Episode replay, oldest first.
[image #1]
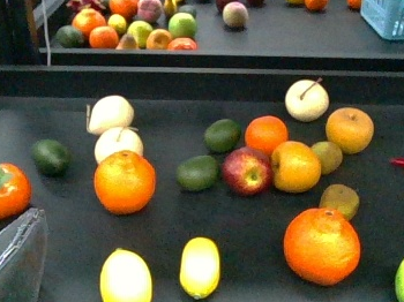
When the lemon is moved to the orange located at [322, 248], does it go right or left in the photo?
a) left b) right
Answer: b) right
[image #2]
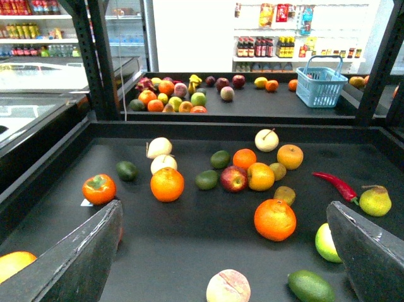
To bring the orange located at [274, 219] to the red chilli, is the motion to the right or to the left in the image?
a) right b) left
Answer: a) right
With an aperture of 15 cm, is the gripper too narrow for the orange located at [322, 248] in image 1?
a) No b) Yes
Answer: a) No
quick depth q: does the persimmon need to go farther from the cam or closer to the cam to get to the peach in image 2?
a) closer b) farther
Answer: a) closer
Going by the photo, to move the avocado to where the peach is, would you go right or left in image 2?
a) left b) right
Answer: a) left
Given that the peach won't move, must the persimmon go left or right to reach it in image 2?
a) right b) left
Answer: a) right
